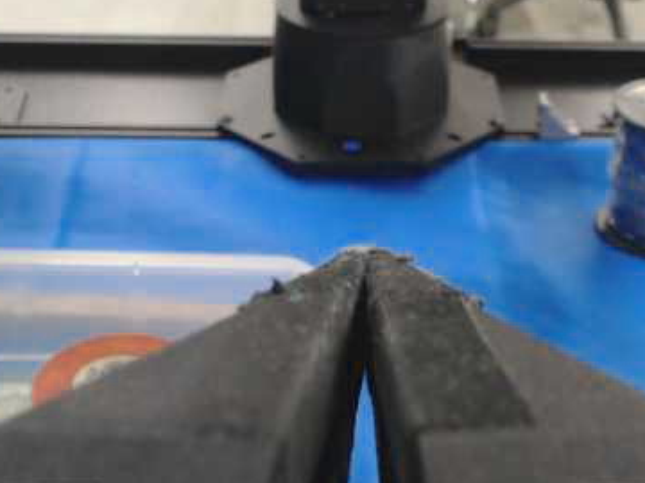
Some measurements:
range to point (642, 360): 0.58 m
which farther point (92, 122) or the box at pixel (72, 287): Point (92, 122)
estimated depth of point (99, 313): 0.55 m
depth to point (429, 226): 0.69 m
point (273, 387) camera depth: 0.11 m
